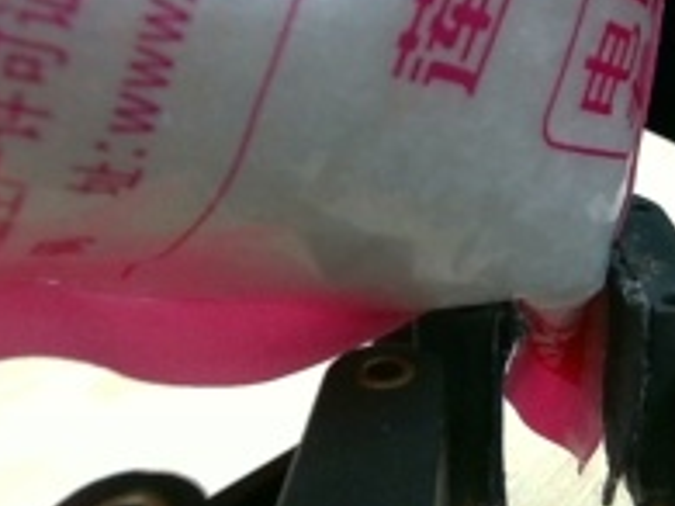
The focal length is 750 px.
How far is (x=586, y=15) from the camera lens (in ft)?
0.203

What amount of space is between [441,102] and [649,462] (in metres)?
0.046

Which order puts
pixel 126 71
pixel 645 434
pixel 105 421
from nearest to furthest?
pixel 126 71 < pixel 645 434 < pixel 105 421

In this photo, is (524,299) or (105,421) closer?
(524,299)

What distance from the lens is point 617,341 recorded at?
8.0 centimetres

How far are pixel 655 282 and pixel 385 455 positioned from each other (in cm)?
3.5

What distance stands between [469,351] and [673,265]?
0.083 ft

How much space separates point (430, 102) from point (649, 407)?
0.040 metres

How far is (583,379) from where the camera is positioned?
88 mm

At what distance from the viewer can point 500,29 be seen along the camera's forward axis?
2.31 inches

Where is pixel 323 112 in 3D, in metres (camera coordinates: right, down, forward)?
(-0.001, -0.010, 0.056)

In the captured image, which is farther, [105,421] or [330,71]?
[105,421]

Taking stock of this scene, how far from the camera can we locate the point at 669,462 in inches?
3.01

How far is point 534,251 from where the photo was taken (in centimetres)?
7.3

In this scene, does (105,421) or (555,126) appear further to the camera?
(105,421)

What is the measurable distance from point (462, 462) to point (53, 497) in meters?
0.110

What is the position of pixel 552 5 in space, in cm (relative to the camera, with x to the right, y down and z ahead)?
(1.8, -2.1, 6.0)

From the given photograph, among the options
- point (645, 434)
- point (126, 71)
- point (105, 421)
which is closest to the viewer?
point (126, 71)

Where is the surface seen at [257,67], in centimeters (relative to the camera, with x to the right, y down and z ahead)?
(-0.5, -1.3, 5.1)

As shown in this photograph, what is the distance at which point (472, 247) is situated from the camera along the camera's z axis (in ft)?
0.231

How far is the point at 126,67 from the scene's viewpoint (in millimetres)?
49

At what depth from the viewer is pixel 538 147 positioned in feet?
0.218
